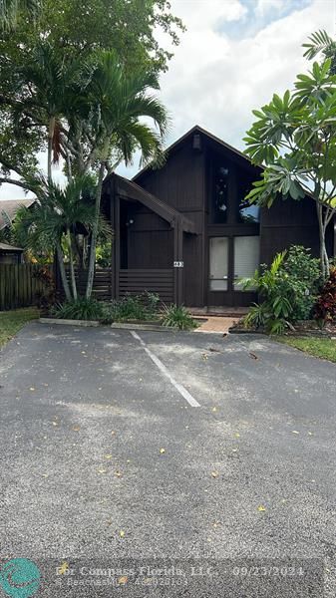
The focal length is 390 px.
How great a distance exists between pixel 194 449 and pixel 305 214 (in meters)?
9.91

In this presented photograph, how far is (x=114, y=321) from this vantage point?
402 inches

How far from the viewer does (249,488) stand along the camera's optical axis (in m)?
2.77

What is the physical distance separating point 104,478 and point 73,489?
0.24 meters

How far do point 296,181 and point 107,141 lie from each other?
4984mm

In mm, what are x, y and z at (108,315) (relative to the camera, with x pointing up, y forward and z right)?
(-437, 10367, -1589)

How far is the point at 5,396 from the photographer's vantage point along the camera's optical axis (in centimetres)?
471

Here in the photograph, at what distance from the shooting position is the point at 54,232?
990cm

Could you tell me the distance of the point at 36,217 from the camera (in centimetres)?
1010

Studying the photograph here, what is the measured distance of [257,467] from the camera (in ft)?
10.1

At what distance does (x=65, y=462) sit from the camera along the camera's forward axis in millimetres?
3113

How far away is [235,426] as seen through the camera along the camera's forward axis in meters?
3.91

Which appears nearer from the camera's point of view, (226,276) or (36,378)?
(36,378)

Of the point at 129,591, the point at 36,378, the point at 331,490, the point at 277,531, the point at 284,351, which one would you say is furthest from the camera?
the point at 284,351

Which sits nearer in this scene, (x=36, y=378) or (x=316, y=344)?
(x=36, y=378)

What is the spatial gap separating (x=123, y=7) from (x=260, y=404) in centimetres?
1213

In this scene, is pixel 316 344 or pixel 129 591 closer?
pixel 129 591

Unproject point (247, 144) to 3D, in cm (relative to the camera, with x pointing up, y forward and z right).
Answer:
(392, 986, 201)

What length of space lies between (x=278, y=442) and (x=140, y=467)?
132 centimetres

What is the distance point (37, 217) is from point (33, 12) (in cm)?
440

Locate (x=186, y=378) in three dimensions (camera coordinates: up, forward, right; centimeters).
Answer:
(-114, 562, 27)

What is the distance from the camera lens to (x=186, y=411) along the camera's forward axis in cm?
431

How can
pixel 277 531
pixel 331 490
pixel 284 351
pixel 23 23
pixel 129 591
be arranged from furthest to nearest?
1. pixel 23 23
2. pixel 284 351
3. pixel 331 490
4. pixel 277 531
5. pixel 129 591
